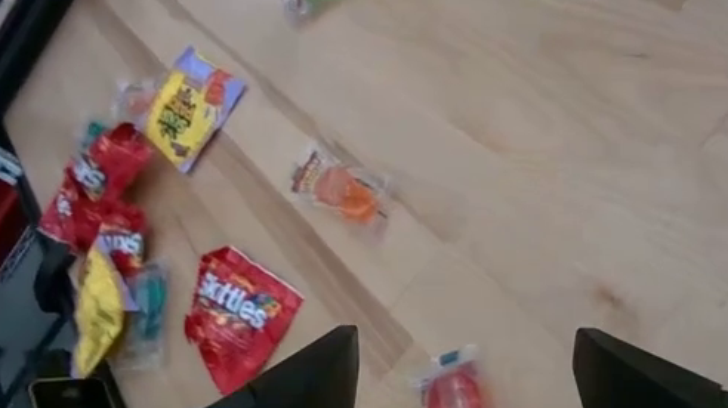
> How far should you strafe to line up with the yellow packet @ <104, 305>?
0.226 m left, roughly.
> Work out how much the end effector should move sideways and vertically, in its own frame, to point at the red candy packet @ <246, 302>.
Go 0.112 m left and 0.065 m down.
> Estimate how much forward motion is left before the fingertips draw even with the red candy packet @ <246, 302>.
The red candy packet @ <246, 302>: 0.154 m.
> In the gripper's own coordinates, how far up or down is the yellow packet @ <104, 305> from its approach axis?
It's 0.086 m down in the gripper's frame.
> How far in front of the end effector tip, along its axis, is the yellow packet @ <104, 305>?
Approx. 0.193 m.
